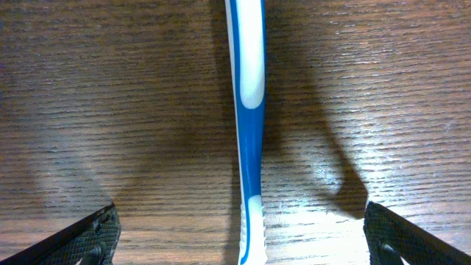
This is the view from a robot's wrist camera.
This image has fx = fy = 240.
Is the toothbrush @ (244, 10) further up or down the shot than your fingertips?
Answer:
up
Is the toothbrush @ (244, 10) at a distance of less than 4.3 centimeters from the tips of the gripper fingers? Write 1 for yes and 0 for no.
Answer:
0
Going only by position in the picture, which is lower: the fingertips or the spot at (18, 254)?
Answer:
the spot at (18, 254)
